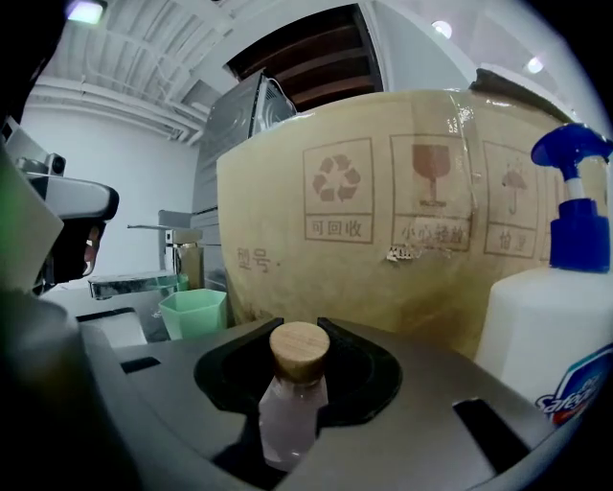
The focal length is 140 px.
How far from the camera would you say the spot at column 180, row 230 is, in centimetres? 15.8 cm
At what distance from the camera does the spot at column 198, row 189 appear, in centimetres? 66.6 cm
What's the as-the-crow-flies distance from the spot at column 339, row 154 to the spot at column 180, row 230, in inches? 8.2 in
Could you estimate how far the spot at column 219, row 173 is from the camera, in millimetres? 163 mm
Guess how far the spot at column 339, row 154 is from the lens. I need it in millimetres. 84 mm
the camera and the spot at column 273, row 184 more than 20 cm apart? no
